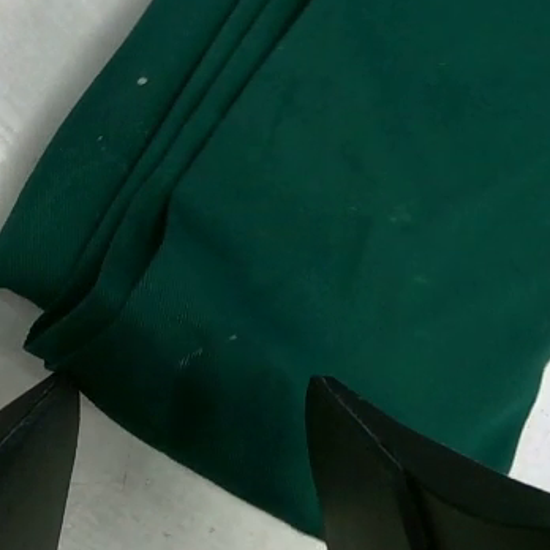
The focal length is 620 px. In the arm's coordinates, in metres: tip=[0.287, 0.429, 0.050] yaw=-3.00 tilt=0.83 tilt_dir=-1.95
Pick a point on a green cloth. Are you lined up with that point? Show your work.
Green cloth: at (370, 150)
Going straight down, the gripper lands at: (168, 371)
Offset right in the picture ≈ 0.063 m
Offset up in the picture ≈ 0.056 m
Picture right, in the arm's axes = (cos(yaw), sin(yaw)) = (cos(-3.00), sin(-3.00)) = (-0.990, -0.141)
Picture up, in the arm's axes = (-sin(yaw), cos(yaw)) = (0.141, -0.990)
Move = offset right × picture right + offset up × picture up = 0.063 × (-0.990, -0.141) + 0.056 × (0.141, -0.990) = (-0.054, -0.064) m
Target = tip + move = (0.287, 0.429) + (-0.054, -0.064) = (0.233, 0.365) m
Distance to move = √((-0.054)² + (-0.064)²) = 0.084 m
Lined up (within 0.02 m)? 0.084 ≥ 0.02, so no
